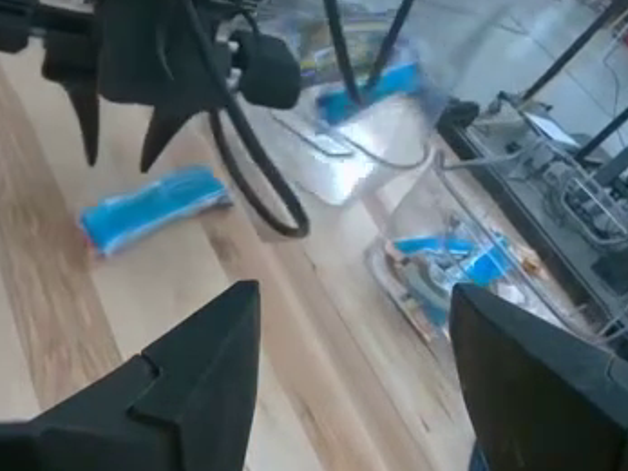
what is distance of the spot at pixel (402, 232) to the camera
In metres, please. ~0.517 m.
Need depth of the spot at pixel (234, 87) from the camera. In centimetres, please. ~35.0 cm.
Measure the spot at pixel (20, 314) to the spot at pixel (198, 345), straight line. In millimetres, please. ~257 mm.
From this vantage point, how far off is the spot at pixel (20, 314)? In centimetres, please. ~29.6 cm.
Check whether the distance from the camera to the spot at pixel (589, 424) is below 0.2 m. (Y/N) Y.
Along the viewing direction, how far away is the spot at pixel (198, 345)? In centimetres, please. ~7.8 cm.
